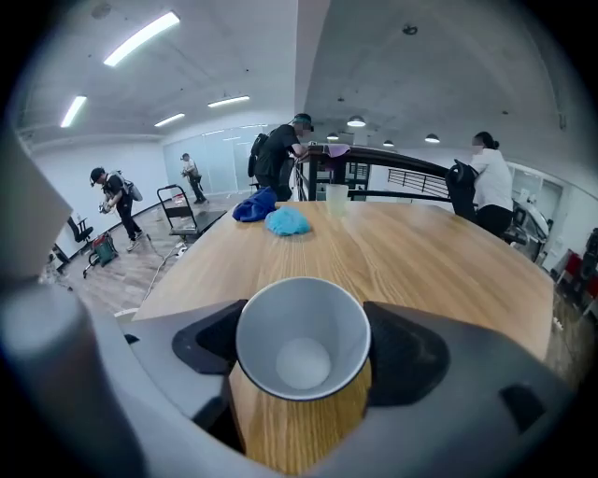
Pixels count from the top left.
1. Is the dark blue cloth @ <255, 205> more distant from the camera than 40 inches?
no
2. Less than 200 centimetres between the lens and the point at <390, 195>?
yes
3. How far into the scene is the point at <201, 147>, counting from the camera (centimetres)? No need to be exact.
The point at <201, 147> sits about 419 centimetres away.
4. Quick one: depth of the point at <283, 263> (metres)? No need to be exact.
0.25 metres or so.
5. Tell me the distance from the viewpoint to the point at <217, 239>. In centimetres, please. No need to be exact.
I'd estimate 33 centimetres.
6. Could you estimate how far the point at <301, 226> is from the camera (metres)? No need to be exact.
Its depth is about 0.34 metres.
